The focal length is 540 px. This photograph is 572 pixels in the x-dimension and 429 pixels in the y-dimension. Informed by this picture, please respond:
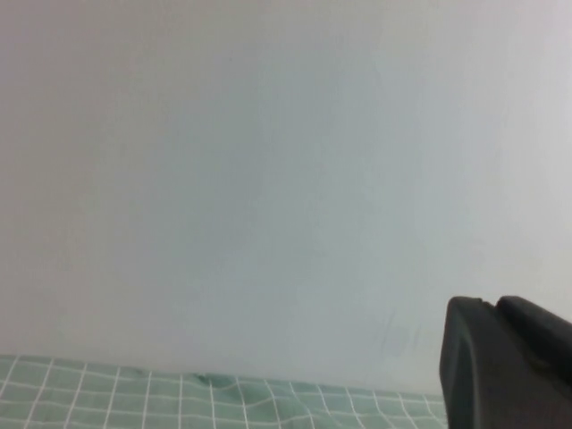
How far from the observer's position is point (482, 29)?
28.63 inches

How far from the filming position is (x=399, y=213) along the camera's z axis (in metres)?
0.80

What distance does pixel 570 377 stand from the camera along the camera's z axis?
0.274 feet

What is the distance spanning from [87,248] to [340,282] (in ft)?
1.21

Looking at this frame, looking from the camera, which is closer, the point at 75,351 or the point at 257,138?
the point at 257,138

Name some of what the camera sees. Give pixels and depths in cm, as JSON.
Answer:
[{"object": "pale wall", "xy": [268, 179], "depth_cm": 75.0}]

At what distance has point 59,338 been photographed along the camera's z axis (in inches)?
31.01

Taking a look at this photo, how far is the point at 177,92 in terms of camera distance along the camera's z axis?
69.2 cm

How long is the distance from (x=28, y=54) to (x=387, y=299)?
60.5 centimetres

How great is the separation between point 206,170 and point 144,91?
127 mm

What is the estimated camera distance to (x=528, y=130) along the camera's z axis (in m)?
0.79

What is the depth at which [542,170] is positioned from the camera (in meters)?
0.82

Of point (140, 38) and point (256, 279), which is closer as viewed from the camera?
point (140, 38)

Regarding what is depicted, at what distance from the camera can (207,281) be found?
0.79 meters

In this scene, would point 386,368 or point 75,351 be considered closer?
point 75,351

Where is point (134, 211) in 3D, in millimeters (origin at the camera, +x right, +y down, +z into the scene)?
(-197, -14, 737)

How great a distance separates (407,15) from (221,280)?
44.2 centimetres

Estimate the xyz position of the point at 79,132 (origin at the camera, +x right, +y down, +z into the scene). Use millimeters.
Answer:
(-254, -113, 691)
